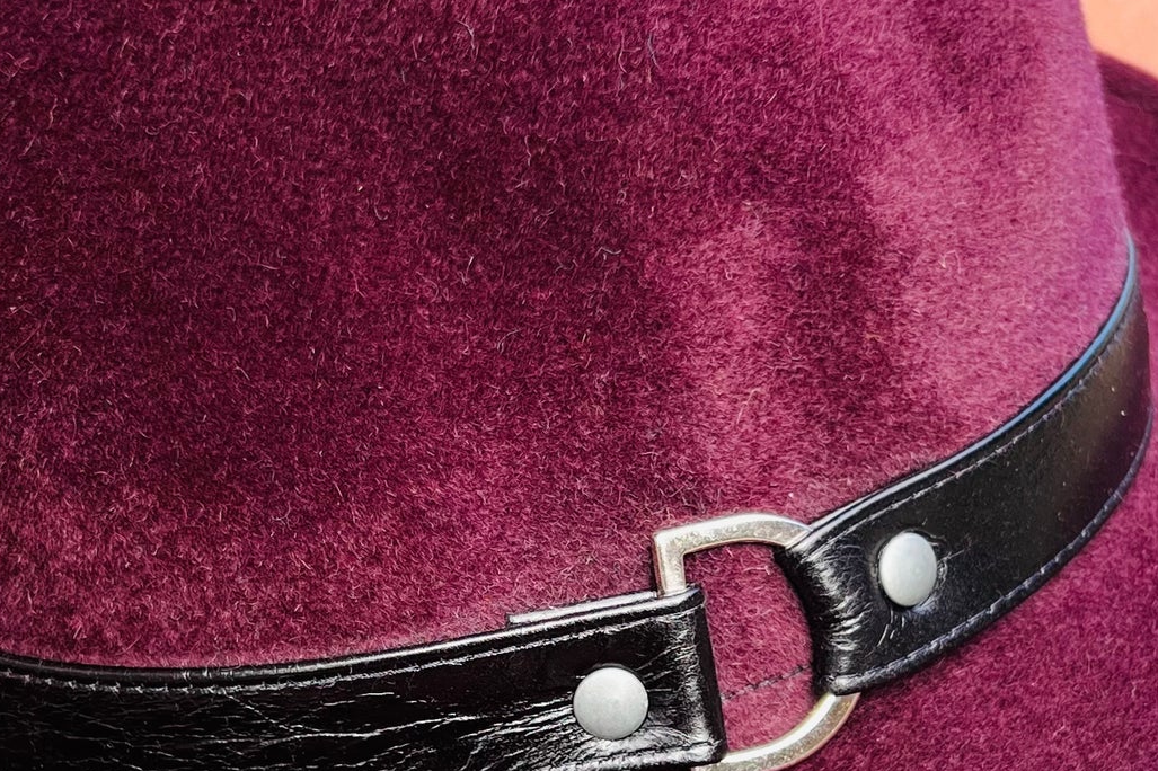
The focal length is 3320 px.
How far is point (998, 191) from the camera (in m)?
0.49
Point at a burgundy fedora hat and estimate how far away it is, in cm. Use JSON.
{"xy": [486, 498], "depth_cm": 46.7}
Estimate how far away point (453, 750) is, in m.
0.48
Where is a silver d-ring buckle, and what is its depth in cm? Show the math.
Pixel: (675, 584)
Edges: (713, 517), (781, 769)
Size in the image = sqrt((781 - 713)^2 + (769 - 517)^2) = 261 px
True size ≈ 3.8 cm
Depth = focal length * true size / size in the image = 3320 * 3.8 / 261 = 48.3 cm
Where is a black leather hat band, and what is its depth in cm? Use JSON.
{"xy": [537, 659], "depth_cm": 47.3}
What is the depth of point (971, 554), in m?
0.49
